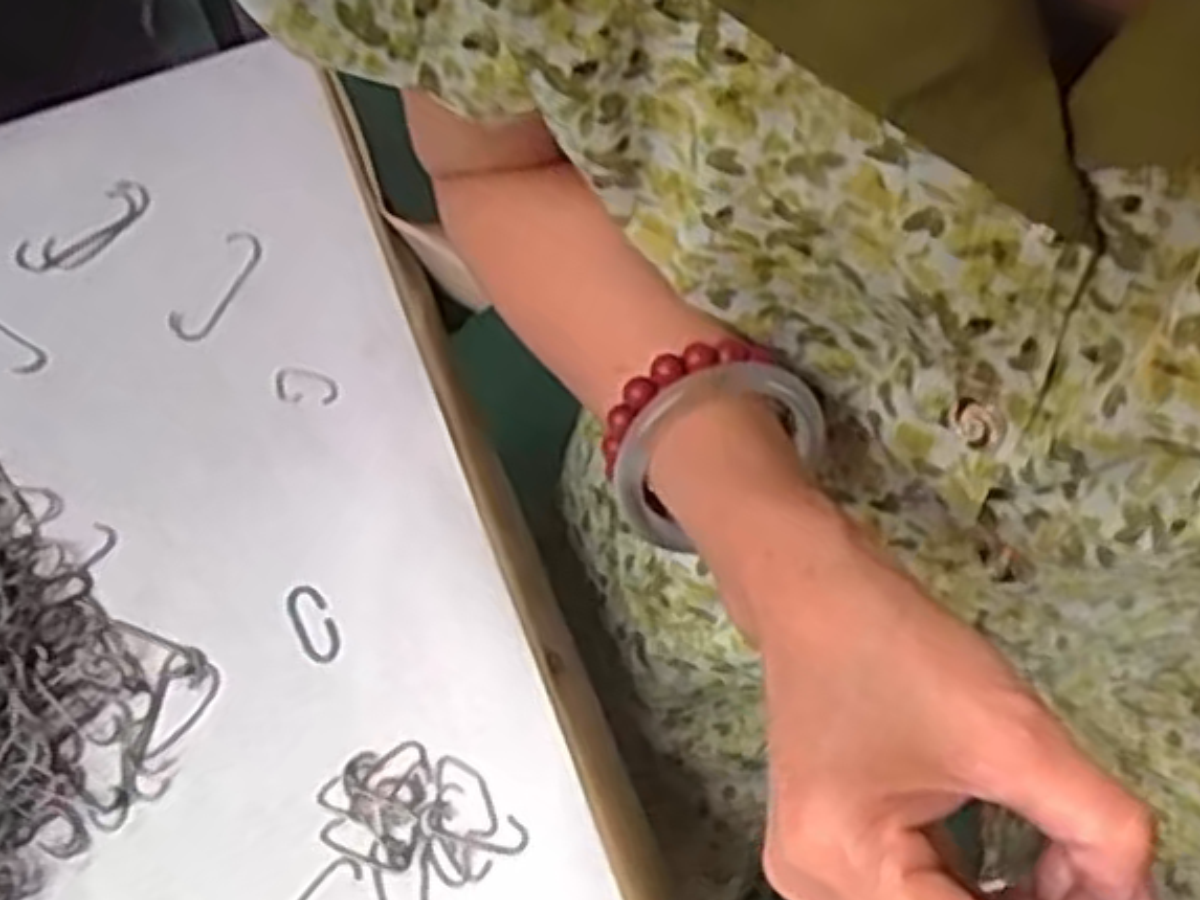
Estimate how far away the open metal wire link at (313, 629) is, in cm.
45.0
